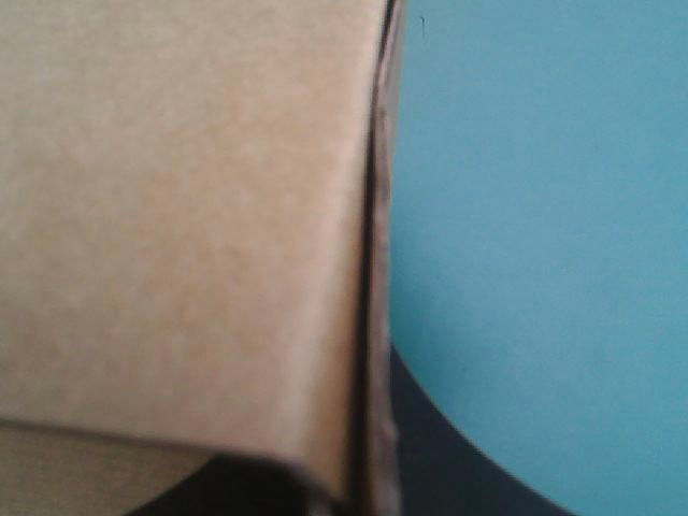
(1) How far back from the lens is the spot at pixel (534, 79) in centimeters? Tell me briefly.
Solution: The depth of the spot at pixel (534, 79) is 27cm.
(2) Next, the distance between the spot at pixel (533, 466) and the spot at pixel (534, 79). Give it in centimeters. Answer in a sentence.
Solution: The Euclidean distance from the spot at pixel (533, 466) to the spot at pixel (534, 79) measures 19cm.
(3) What's the range from the camera to the spot at pixel (507, 24) in centimeters? Tell me briefly.
Solution: The spot at pixel (507, 24) is at a depth of 28cm.
(4) depth from camera for the spot at pixel (665, 215)
Give it in centimeters. Answer in a sentence.
Solution: Relative to the camera, the spot at pixel (665, 215) sits at a depth of 26cm.
(5) Distance of the spot at pixel (533, 466) from the lens in centimeters? Answer in a sentence.
Solution: From the lens, the spot at pixel (533, 466) is about 25cm away.
(6) Estimate the distance between the camera and the spot at pixel (615, 244). Give it in centimeters. Tell me briefly.
Solution: The depth at the spot at pixel (615, 244) is 26cm.
